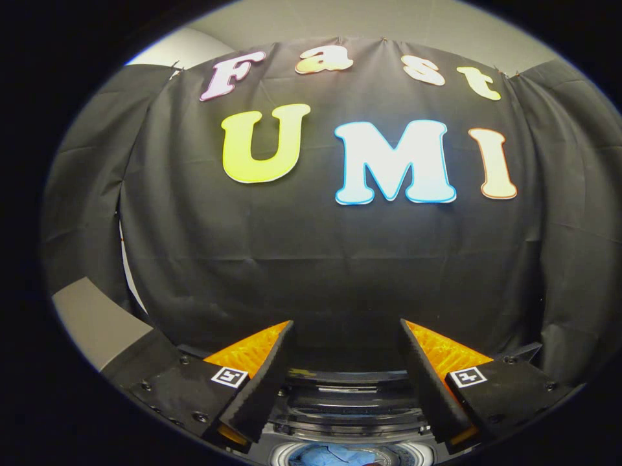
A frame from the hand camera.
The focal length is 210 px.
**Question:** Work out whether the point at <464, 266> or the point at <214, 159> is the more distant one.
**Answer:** point at <214, 159>

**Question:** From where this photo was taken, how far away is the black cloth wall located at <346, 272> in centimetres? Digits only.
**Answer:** 60.3

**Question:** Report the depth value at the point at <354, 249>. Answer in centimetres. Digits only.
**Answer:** 59.0

